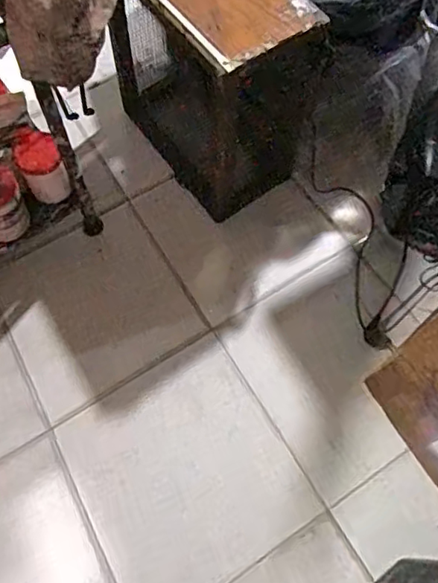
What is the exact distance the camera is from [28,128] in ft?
3.86

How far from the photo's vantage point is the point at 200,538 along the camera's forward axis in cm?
123.7

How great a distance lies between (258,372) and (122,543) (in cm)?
42.2

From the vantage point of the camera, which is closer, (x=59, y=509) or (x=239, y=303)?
(x=59, y=509)

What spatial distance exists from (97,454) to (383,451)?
22.73 inches

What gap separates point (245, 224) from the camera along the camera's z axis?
4.885ft

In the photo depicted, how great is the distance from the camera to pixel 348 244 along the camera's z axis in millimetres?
1441

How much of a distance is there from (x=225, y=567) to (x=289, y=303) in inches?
20.95

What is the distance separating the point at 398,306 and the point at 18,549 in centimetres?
91.6

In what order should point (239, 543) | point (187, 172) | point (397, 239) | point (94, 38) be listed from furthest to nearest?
point (187, 172)
point (397, 239)
point (239, 543)
point (94, 38)

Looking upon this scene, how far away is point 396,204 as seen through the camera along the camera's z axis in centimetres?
136.4

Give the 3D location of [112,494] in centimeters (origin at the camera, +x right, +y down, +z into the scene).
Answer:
(-21.8, 38.8, 126.6)

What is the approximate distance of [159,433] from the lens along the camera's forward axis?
1.30 metres

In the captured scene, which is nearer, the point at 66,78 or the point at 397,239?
the point at 66,78

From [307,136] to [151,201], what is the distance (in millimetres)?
434

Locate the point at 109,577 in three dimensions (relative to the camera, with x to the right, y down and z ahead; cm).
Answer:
(-21.2, 51.2, 121.9)

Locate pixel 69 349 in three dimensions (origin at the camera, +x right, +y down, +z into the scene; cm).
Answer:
(-34.2, 12.1, 135.5)

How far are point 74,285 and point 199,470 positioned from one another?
1.605 feet

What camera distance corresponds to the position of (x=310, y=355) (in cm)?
136.9

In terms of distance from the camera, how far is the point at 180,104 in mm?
1500

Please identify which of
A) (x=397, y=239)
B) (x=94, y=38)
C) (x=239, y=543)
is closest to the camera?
(x=94, y=38)

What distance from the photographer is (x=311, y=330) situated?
1.38 metres
